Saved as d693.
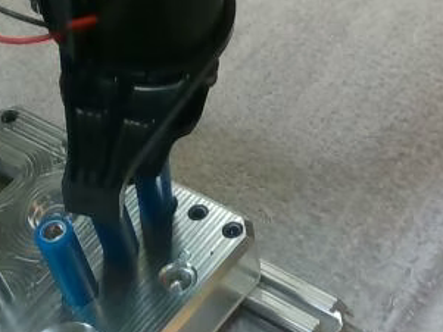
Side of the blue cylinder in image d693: left.
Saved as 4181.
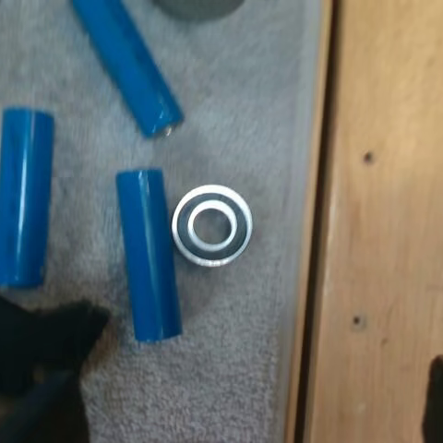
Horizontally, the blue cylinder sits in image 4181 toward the left.
